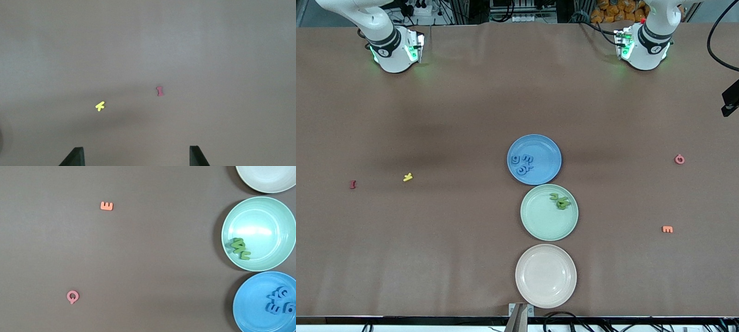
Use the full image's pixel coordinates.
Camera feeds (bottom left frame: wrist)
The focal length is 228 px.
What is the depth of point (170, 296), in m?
0.644
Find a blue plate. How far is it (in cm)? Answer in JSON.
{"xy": [255, 315], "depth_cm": 63.5}
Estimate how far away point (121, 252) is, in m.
0.637
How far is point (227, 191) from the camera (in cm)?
61.4
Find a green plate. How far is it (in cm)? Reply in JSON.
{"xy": [265, 218], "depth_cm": 61.3}
